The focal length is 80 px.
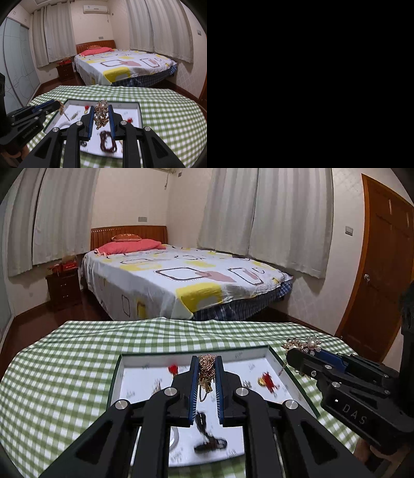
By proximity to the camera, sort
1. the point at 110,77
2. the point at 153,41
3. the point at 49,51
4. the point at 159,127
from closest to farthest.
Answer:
the point at 159,127, the point at 110,77, the point at 153,41, the point at 49,51

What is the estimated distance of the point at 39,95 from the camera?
1.740ft

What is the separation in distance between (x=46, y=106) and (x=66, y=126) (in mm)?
187

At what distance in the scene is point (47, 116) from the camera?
0.315 m

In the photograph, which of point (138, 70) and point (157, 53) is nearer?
point (138, 70)

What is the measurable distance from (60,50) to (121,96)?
2334 millimetres

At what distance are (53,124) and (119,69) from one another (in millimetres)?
527

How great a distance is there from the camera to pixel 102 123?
111 millimetres

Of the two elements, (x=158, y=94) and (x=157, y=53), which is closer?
(x=158, y=94)

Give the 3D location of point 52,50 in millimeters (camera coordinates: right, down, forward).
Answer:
(-1383, -1112, 1793)

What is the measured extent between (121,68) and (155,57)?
36.35 inches

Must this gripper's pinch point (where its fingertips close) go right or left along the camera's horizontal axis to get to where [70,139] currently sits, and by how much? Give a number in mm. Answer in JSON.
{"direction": "left", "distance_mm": 26}

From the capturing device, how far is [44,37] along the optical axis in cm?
152.0

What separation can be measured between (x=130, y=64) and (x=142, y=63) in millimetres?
198

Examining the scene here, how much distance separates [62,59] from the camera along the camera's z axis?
2.077 m

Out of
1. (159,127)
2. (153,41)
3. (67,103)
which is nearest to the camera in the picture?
(159,127)

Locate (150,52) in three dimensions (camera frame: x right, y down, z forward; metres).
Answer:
(1.069, -0.784, 1.332)

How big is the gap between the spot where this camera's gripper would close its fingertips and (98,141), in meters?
0.146

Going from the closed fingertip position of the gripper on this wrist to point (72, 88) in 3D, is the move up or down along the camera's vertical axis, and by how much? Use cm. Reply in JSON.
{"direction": "up", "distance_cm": 3.9}

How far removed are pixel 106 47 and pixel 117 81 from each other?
1.889 meters

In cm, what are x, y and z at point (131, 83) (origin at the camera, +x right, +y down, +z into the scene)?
(24.6, -4.3, 59.3)

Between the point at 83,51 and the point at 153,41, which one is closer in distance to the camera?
the point at 153,41

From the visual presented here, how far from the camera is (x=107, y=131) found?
230 millimetres

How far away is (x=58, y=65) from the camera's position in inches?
80.13

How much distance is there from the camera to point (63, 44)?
1881 mm

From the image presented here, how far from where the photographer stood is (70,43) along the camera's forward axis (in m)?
1.937

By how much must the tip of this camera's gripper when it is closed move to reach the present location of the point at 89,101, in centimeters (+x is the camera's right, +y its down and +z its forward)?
(-4.9, 1.8, 21.2)
